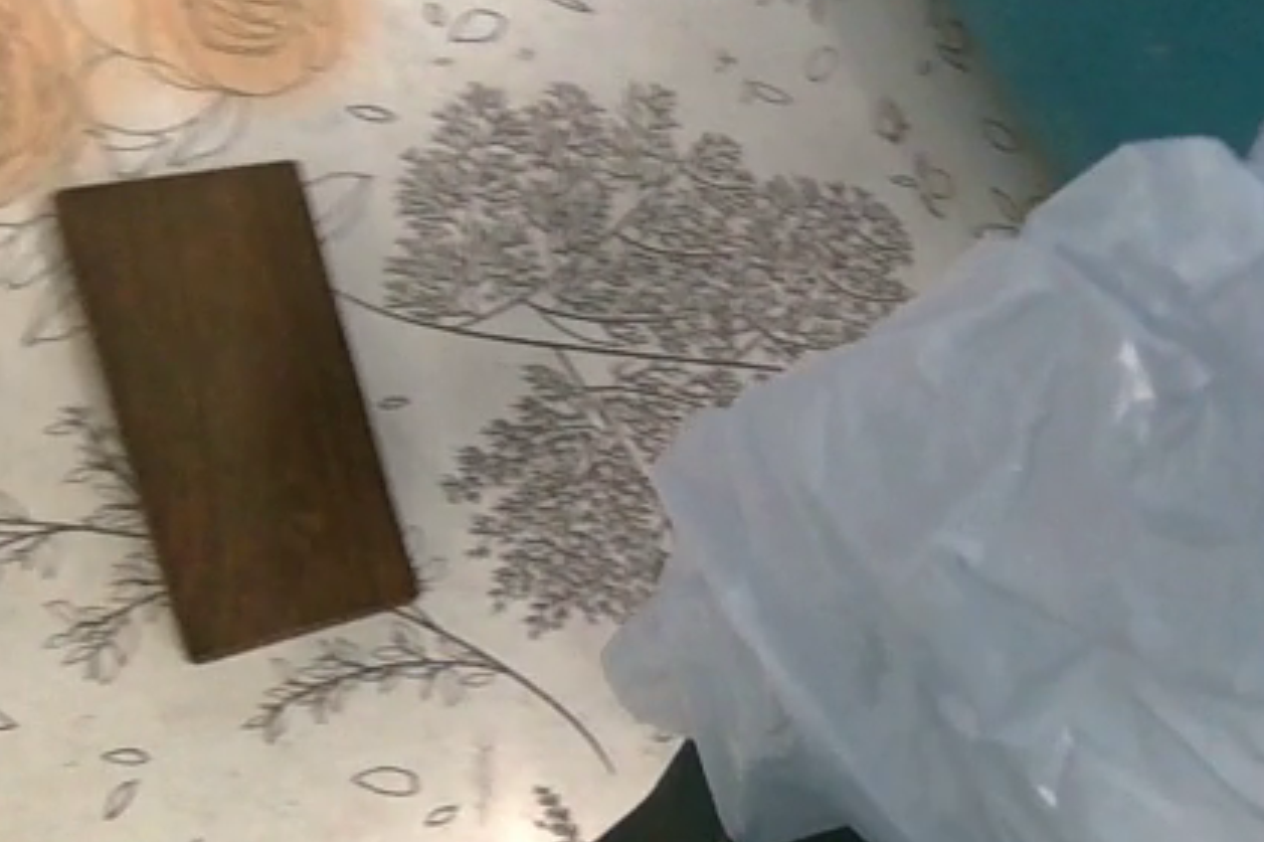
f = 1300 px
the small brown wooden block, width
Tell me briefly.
For the small brown wooden block, the width is 0.029 meters.
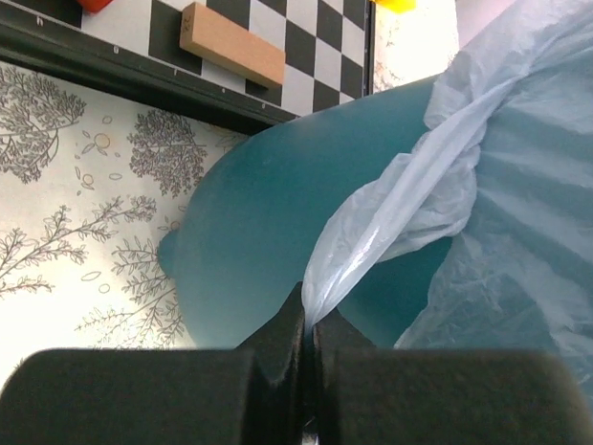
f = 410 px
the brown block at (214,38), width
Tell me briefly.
For the brown block at (214,38), the width is 0.028 meters.
